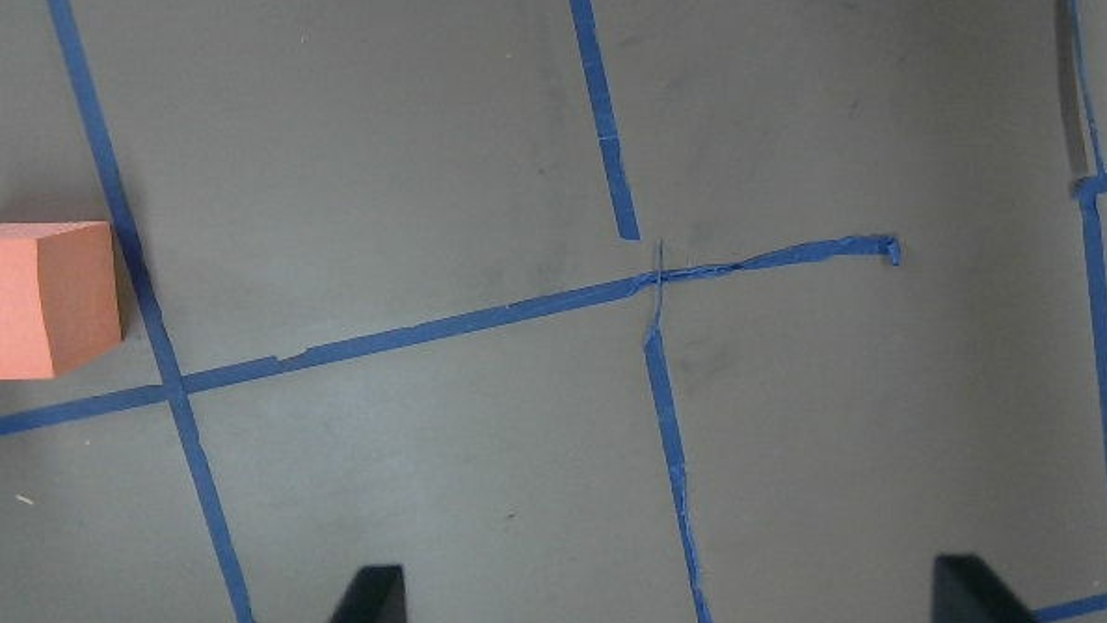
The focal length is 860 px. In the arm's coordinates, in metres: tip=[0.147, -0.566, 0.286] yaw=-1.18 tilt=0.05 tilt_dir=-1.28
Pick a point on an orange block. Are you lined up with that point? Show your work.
Orange block: at (60, 317)
Where the gripper would land: (598, 321)
Gap right in the image ≈ -0.241 m
Gap up in the image ≈ 0.019 m
Image right, in the arm's axes = (cos(yaw), sin(yaw)) = (cos(-1.18), sin(-1.18)) = (0.381, -0.925)
Image up, in the arm's axes = (-sin(yaw), cos(yaw)) = (0.925, 0.381)
Move = gap right * image right + gap up * image up = -0.241 * (0.381, -0.925) + 0.019 * (0.925, 0.381) = (-0.074, 0.230) m
Target = tip + move = (0.147, -0.566) + (-0.074, 0.230) = (0.073, -0.336) m
Length of the move = sqrt((-0.074)^2 + 0.230^2) = 0.242 m
Lined up (within 0.02 m)? 0.242 >= 0.02, so no
